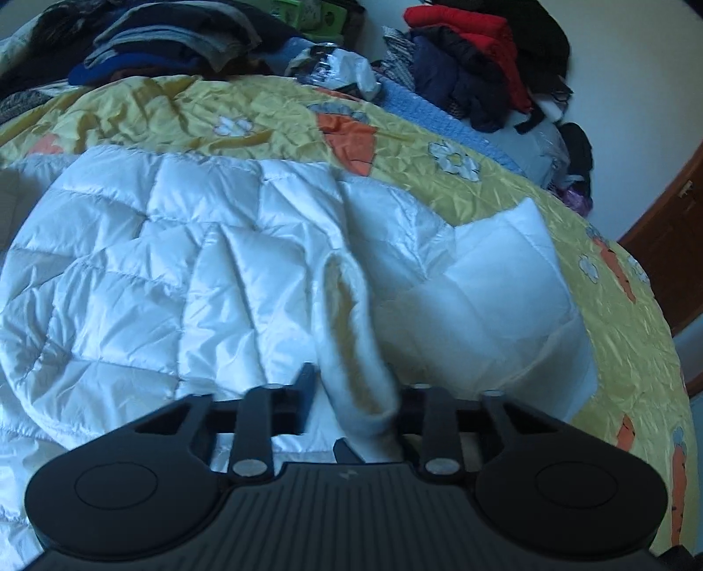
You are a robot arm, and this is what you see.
Range to point [239, 385] in m? No need to be exact. Leave out the unit.
0.17
Less than 3.2 m from the camera: is that where point [386, 14] is? Reply YES or NO.
YES
what's the real distance point [597, 132] to point [585, 232]
I need it in m. No need to be exact. Leave out the unit.
1.41
how about point [84, 227], is it farther than 0.4 m from the camera
Reply YES or NO.
NO
Tell me how far into the scene point [65, 301] sits, measured from the camera. I need it in m. No need to be exact. Leave out the unit.
0.15
Can you estimate how far point [84, 227] is from point [195, 210] in m? No need to be exact. Leave out the unit.
0.08
What's the depth to point [195, 210] in m? No need to be exact. Leave out the unit.
0.20
camera to point [597, 132] distance pls
I need it in m. No need to be exact. Leave out the unit.
1.27
